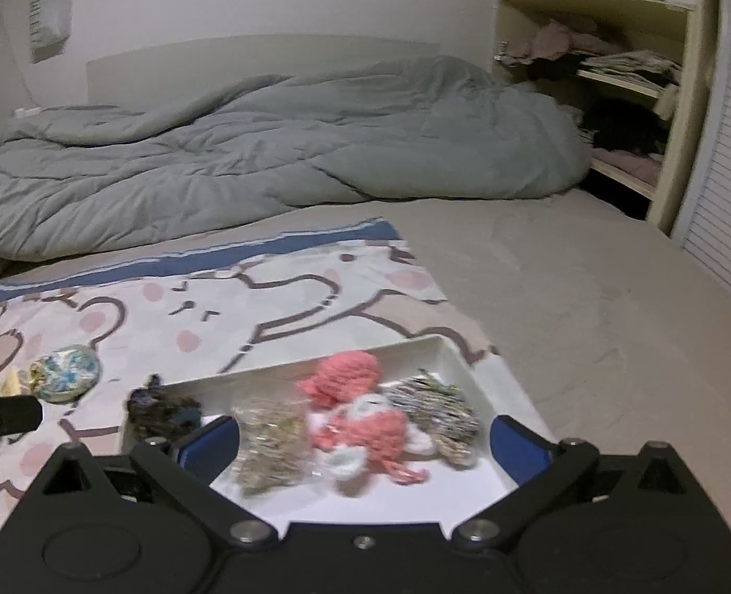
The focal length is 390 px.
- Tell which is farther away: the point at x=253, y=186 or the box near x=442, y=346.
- the point at x=253, y=186
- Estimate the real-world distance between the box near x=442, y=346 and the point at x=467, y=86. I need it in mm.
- 998 mm
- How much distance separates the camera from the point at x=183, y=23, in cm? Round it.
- 89 cm
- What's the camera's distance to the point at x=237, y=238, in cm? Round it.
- 69 cm
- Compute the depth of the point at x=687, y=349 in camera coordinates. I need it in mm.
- 462 mm
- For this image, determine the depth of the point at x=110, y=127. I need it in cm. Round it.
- 82 cm
